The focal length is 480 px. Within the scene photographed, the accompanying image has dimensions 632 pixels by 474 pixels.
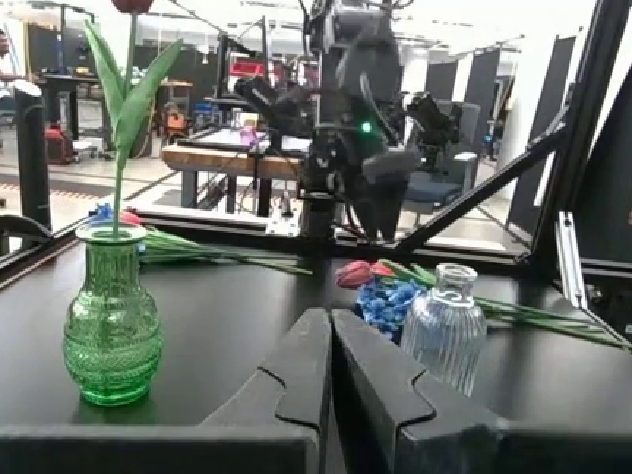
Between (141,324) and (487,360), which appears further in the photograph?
(487,360)

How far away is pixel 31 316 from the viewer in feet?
1.545

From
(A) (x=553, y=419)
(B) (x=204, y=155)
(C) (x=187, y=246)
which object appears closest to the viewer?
(A) (x=553, y=419)

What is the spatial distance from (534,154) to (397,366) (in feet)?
2.395

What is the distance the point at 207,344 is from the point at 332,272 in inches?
10.44

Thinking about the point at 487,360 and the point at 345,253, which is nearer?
the point at 487,360

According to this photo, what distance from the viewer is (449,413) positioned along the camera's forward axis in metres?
0.062

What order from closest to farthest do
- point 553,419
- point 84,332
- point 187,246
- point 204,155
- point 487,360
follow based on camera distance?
point 84,332, point 553,419, point 487,360, point 187,246, point 204,155

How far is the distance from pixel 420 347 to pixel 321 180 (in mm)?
421

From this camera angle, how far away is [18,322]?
456 mm

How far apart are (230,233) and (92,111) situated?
17.505ft

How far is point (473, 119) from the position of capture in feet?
10.580

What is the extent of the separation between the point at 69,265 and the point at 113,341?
1.056 feet

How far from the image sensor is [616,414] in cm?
43.3

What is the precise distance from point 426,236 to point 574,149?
9.54 inches

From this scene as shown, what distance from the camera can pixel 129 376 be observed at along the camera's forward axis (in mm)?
346

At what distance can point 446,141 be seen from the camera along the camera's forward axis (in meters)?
1.856

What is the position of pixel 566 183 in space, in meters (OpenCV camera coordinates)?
(0.372, -0.079, 0.725)

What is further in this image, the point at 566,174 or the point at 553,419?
the point at 566,174

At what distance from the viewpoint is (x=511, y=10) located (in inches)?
179.36

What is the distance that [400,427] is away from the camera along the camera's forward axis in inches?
2.37

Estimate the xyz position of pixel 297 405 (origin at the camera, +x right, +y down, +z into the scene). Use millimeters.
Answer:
(-2, 23, 63)

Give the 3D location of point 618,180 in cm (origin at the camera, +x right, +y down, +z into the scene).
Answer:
(180.2, -33.5, 292.6)
